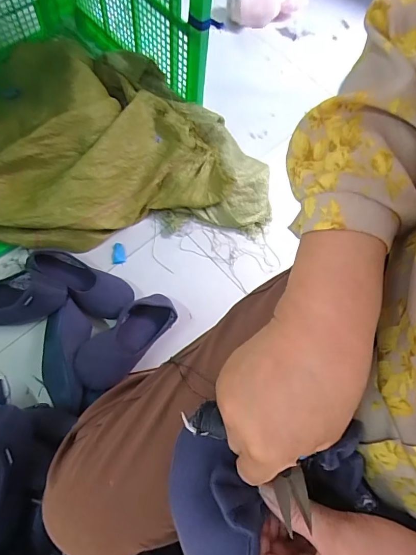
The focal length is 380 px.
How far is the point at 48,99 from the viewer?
0.883 m

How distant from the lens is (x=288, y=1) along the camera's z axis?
1.228 meters

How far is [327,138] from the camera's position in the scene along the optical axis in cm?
27.9

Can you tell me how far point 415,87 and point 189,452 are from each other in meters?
0.275

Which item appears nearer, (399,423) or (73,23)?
(399,423)

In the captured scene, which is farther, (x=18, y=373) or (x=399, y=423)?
(x=18, y=373)

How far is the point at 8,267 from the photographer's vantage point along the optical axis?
867 millimetres

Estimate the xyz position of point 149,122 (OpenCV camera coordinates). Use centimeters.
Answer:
(-14.0, -36.0, 91.6)

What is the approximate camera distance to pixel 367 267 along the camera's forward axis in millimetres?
224

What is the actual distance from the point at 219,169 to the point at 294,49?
0.613 m

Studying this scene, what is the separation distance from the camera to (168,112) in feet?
3.049

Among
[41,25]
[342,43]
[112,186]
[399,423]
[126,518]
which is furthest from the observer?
[342,43]

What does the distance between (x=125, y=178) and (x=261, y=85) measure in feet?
2.123

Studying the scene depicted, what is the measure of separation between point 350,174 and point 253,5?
120.9 cm

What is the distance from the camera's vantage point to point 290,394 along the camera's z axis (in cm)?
20.6

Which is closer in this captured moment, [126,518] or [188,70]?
[126,518]

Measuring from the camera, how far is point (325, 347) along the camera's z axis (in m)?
0.209

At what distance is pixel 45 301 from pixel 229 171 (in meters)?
0.521

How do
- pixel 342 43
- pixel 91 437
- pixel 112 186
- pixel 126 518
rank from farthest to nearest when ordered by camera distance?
pixel 342 43, pixel 112 186, pixel 91 437, pixel 126 518

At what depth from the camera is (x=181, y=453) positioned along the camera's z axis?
26.5cm

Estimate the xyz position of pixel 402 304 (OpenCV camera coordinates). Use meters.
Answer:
(0.127, 0.019, 0.259)

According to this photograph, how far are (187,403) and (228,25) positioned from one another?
4.212 feet

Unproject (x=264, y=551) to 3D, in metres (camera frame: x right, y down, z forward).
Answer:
(0.037, 0.182, 0.242)
